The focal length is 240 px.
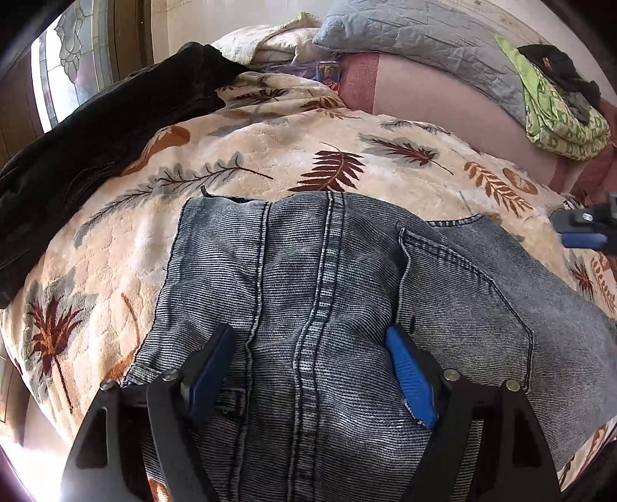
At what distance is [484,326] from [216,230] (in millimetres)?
180

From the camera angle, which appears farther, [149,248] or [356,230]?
[149,248]

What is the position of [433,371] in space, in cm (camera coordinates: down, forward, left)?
(3.8, 7.1, -4.5)

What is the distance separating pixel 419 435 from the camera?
6.8 centimetres

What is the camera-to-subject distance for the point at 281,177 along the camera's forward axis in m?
0.230

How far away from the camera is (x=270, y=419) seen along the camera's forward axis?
0.266 feet

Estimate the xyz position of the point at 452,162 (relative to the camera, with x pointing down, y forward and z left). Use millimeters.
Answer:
(-177, 321, -248)

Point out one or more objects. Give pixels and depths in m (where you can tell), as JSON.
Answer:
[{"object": "grey-blue jeans", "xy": [327, 294], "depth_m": 0.109}, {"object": "leaf-print blanket", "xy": [270, 154], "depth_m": 0.247}, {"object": "black jacket", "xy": [96, 128]}]

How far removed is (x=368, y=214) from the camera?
13.9cm

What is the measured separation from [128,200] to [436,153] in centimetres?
45.7

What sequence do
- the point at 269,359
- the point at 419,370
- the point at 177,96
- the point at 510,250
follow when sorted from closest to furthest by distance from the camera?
the point at 419,370 < the point at 269,359 < the point at 510,250 < the point at 177,96

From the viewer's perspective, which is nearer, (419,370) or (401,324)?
(419,370)

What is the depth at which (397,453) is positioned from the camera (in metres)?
0.068

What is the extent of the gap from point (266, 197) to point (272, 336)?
143 millimetres

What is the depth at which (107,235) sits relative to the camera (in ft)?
0.536

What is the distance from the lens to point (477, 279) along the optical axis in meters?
0.142

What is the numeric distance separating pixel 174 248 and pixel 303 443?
0.426 feet

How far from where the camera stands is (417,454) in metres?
0.065
